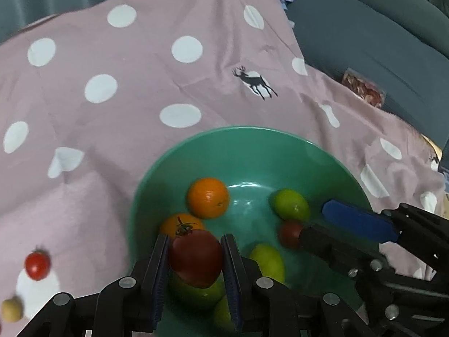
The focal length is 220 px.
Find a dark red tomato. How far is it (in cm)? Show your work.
Pixel: (195, 253)
Edges: (179, 276), (216, 238)
Span in pixels = √((216 − 179)² + (276 − 238)²) = 53 px
Physical span ≈ 2.7 cm
Distance from the camera = focal length × physical span / span in pixels = 220 × 2.7 / 53 = 11.2 cm
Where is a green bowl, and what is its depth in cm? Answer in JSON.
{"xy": [256, 163], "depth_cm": 24.4}
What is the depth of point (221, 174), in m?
0.246
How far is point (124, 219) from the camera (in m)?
0.210
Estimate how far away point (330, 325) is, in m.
0.051
